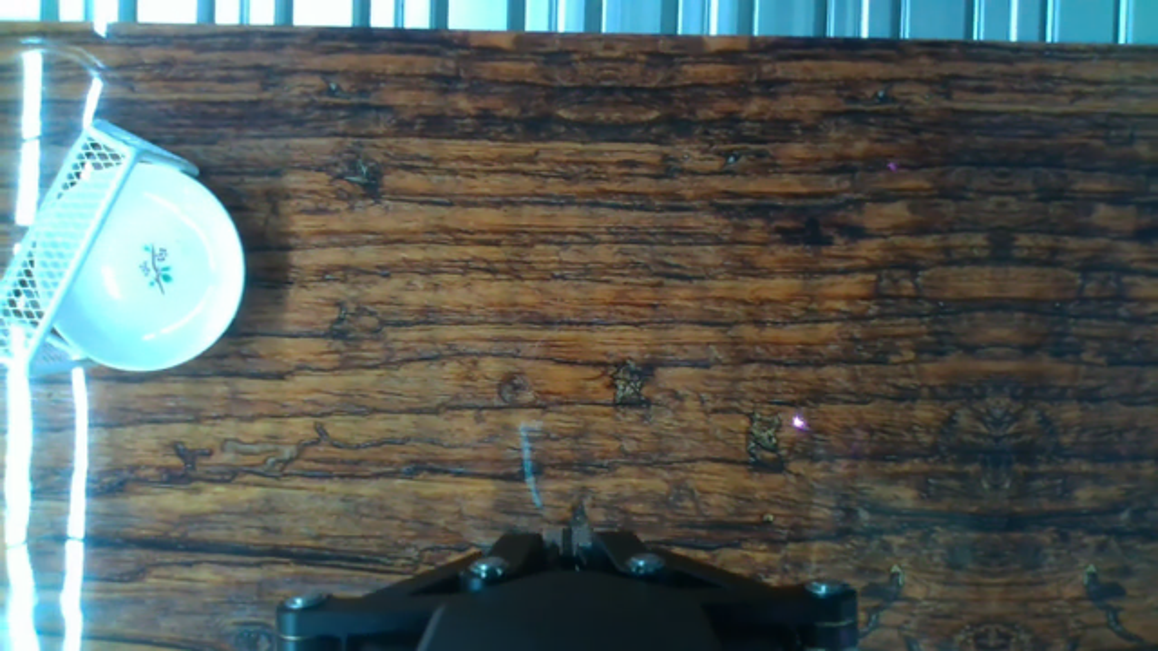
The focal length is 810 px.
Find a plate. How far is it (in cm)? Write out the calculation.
Pixel: (151, 304)
Edge pixels: (116, 368), (209, 192)
Apparent span = sqrt((209 - 116)**2 + (368 - 192)**2) = 199 px
Physical span ~ 9.8 cm
Depth = focal length * physical span / apparent span = 810 * 9.8 / 199 = 39.9 cm
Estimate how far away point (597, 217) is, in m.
0.431
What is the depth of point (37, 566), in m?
0.426
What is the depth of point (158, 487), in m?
0.428
